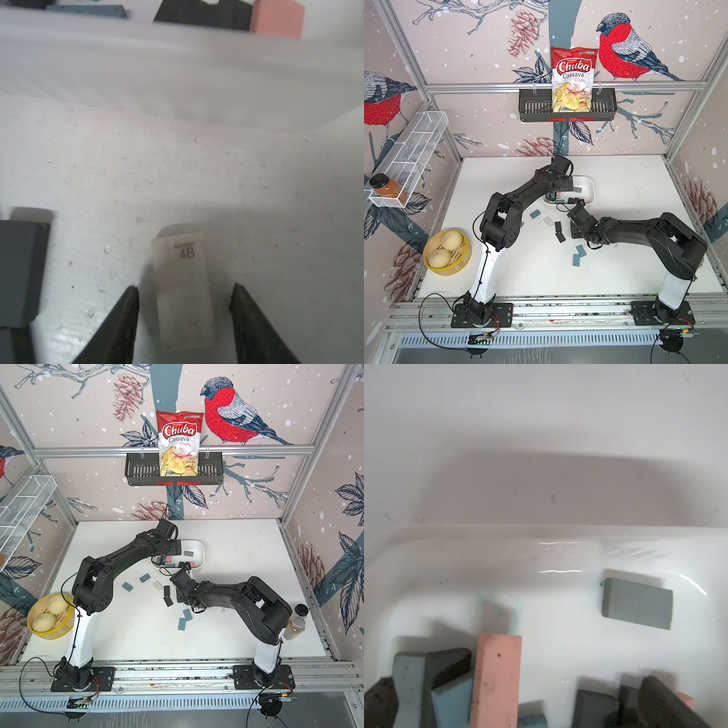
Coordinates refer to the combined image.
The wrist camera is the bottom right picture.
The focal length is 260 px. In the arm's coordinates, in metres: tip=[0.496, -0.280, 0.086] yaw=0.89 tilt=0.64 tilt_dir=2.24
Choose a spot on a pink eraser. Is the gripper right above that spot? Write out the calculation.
Pink eraser: pixel (496, 685)
Going straight down, the gripper lands at: (501, 657)
Error right in the image ≈ -0.002 m
Error up in the image ≈ -0.013 m
Image right, in the arm's axes = (cos(yaw), sin(yaw)) = (cos(0.89), sin(0.89)) = (0.629, 0.777)
Image up, in the arm's axes = (-sin(yaw), cos(yaw)) = (-0.777, 0.629)
Move = error right · image right + error up · image up = -0.002 · (0.629, 0.777) + (-0.013) · (-0.777, 0.629) = (0.009, -0.010) m
Target = tip + move = (0.496, -0.280) + (0.009, -0.010) = (0.505, -0.290) m
Distance to move = √(0.009² + (-0.010)²) = 0.013 m
Lined up (within 0.02 m)? 0.013 < 0.02, so yes
